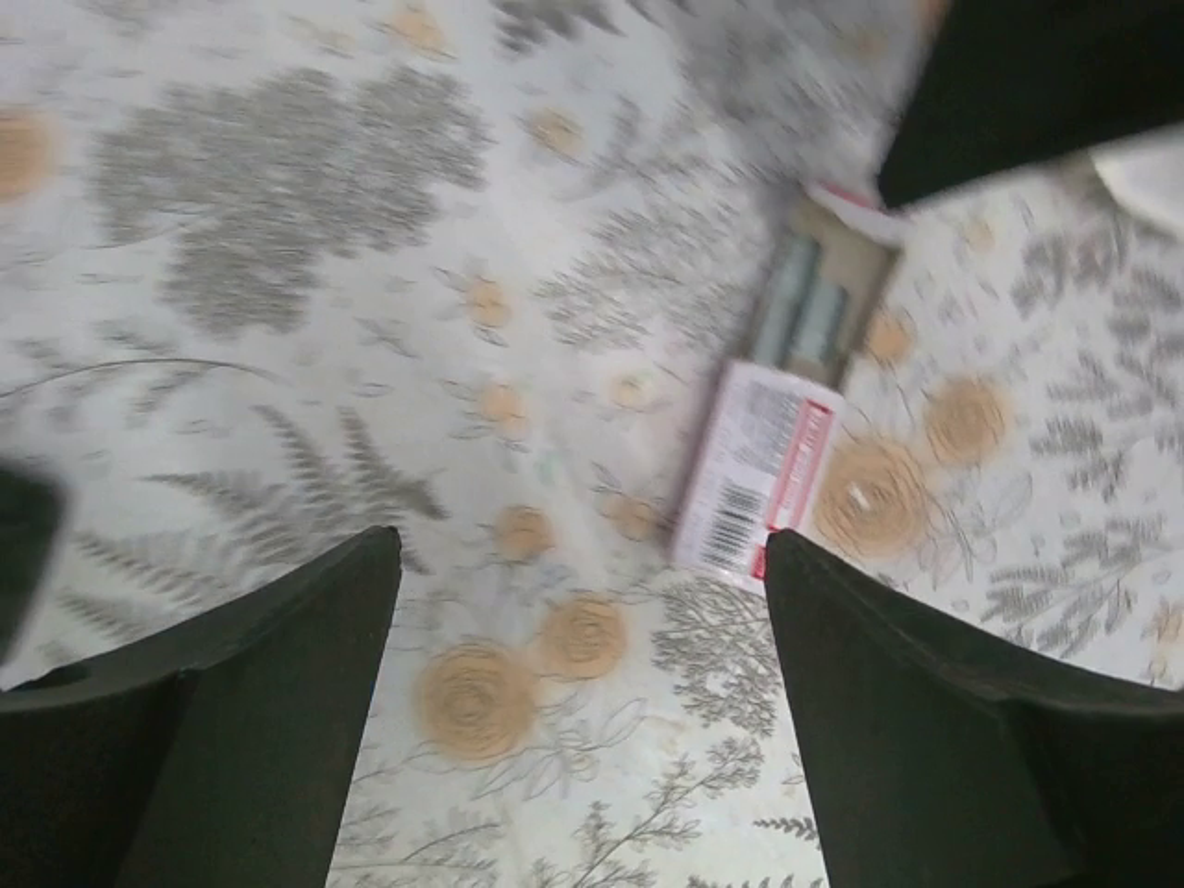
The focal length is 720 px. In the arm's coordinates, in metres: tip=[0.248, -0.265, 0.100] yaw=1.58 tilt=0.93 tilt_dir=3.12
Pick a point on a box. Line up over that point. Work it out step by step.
Box: pixel (766, 443)
Going straight down, the gripper lands at: (570, 524)
Error right in the picture ≈ 0.060 m
Error up in the picture ≈ 0.026 m
Picture right, in the arm's axes = (cos(yaw), sin(yaw)) = (cos(1.58), sin(1.58)) = (-0.009, 1.000)
Picture up, in the arm's axes = (-sin(yaw), cos(yaw)) = (-1.000, -0.009)
Move = error right × picture right + error up × picture up = 0.060 × (-0.009, 1.000) + 0.026 × (-1.000, -0.009) = (-0.027, 0.060) m
Goal = tip + move = (0.248, -0.265) + (-0.027, 0.060) = (0.221, -0.205) m
Length of the move = √((-0.027)² + 0.060²) = 0.066 m
Already lined up (within 0.02 m)? 0.066 ≥ 0.02, so no
